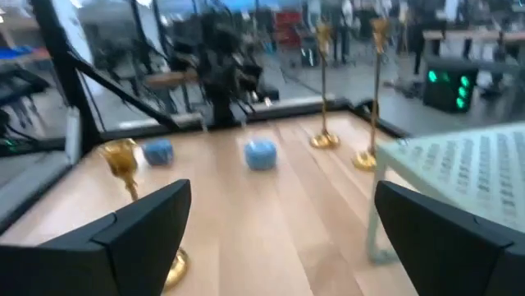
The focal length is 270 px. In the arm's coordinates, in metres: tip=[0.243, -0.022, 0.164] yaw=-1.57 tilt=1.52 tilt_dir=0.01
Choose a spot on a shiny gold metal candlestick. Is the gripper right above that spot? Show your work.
Shiny gold metal candlestick: at (117, 149)
Where the gripper would land: below the image
Error right in the image ≈ -0.148 m
Error up in the image ≈ 0.132 m
Image right, in the arm's axes = (cos(yaw), sin(yaw)) = (cos(-1.57), sin(-1.57)) = (0.001, -1.000)
Image up, in the arm's axes = (-sin(yaw), cos(yaw)) = (1.000, 0.001)
Move = error right × image right + error up × image up = -0.148 × (0.001, -1.000) + 0.132 × (1.000, 0.001) = (0.132, 0.148) m
Goal = tip + move = (0.243, -0.022) + (0.132, 0.148) = (0.375, 0.126) m
Distance to move = √(0.132² + 0.148²) = 0.198 m
Lined up (within 0.02 m)? 0.198 ≥ 0.02, so no
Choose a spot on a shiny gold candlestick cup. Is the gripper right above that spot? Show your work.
Shiny gold candlestick cup: at (363, 160)
Where the gripper would land: below the image
Error right in the image ≈ 0.158 m
Error up in the image ≈ 0.345 m
Image right, in the arm's axes = (cos(yaw), sin(yaw)) = (cos(-1.57), sin(-1.57)) = (0.001, -1.000)
Image up, in the arm's axes = (-sin(yaw), cos(yaw)) = (1.000, 0.001)
Move = error right × image right + error up × image up = 0.158 × (0.001, -1.000) + 0.345 × (1.000, 0.001) = (0.345, -0.158) m
Goal = tip + move = (0.243, -0.022) + (0.345, -0.158) = (0.588, -0.180) m
Distance to move = √(0.345² + (-0.158)²) = 0.379 m
Lined up (within 0.02 m)? 0.379 ≥ 0.02, so no
